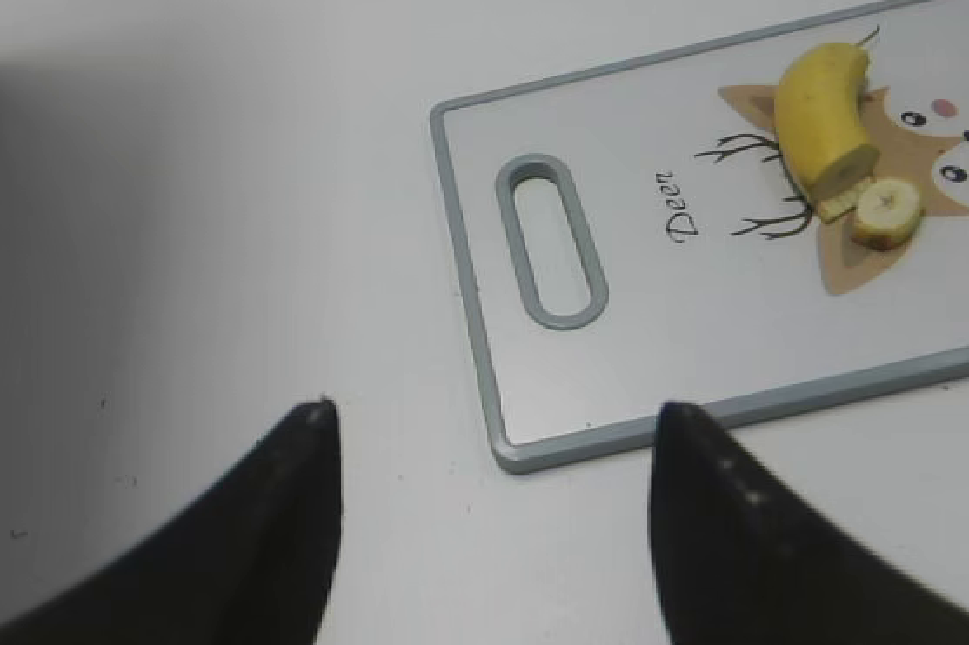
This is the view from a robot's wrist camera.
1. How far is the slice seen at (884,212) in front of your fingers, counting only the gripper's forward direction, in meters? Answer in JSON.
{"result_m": 0.257}
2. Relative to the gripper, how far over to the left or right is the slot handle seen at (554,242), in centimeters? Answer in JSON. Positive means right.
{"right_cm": 3.2}
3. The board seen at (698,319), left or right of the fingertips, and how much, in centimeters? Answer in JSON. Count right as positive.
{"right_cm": 9.1}
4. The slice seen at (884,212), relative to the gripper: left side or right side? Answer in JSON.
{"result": "right"}
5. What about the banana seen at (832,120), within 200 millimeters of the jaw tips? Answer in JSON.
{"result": false}
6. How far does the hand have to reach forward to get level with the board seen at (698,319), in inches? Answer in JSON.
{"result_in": 9.2}
